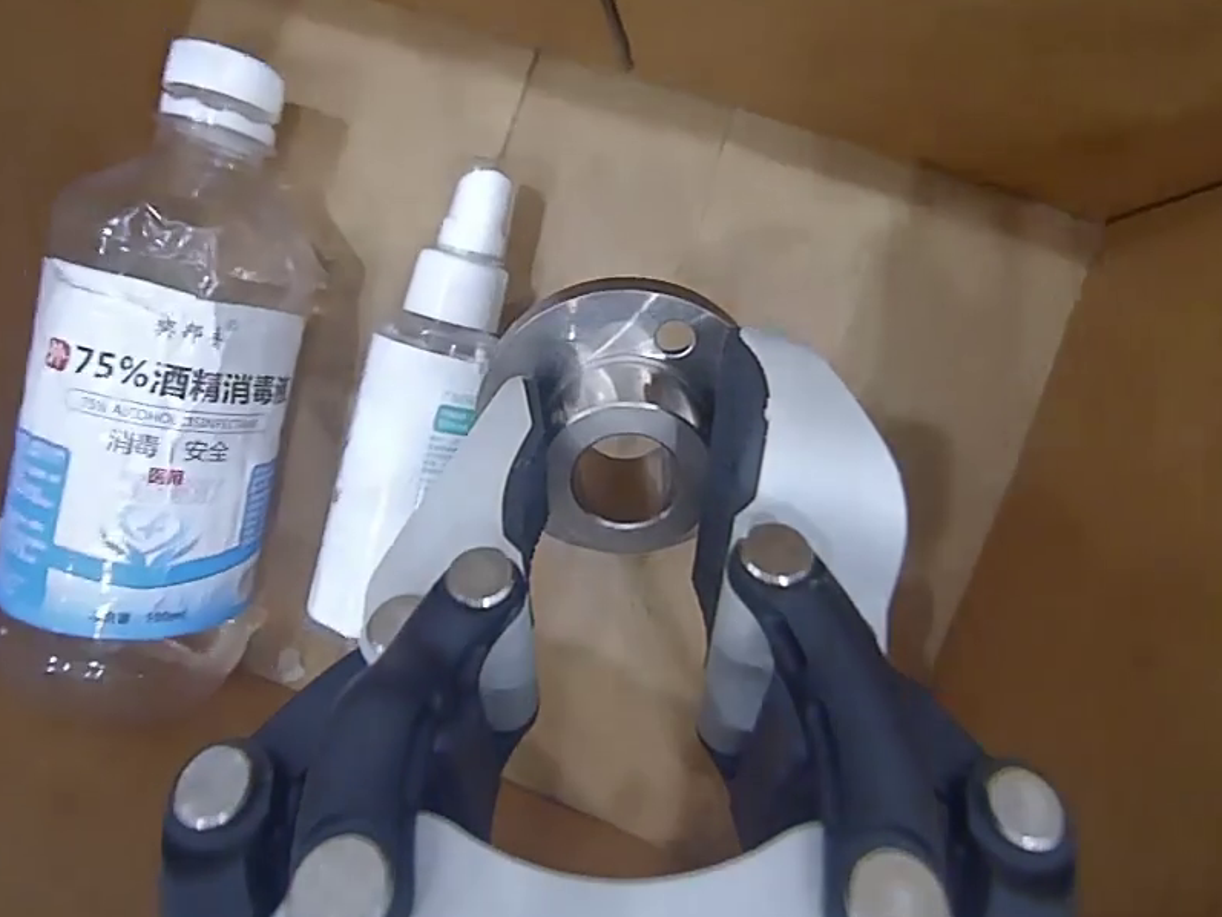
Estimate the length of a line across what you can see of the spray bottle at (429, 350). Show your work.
Physical span ≈ 13.2 cm
Endpoints: (349, 637), (482, 166)
Span in pixels = √((482 - 349)² + (637 - 166)²) = 489 px
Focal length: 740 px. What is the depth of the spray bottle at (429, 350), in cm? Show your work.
Distance = focal length · physical span / span in pixels = 740 · 13.2 / 489 = 20.0 cm
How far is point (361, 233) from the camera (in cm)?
22.6
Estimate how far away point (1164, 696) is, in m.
0.12
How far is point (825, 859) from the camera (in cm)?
6.0
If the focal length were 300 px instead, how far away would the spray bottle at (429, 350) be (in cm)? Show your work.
Distance = focal length · physical span / span in pixels = 300 · 13.2 / 489 = 8.1 cm
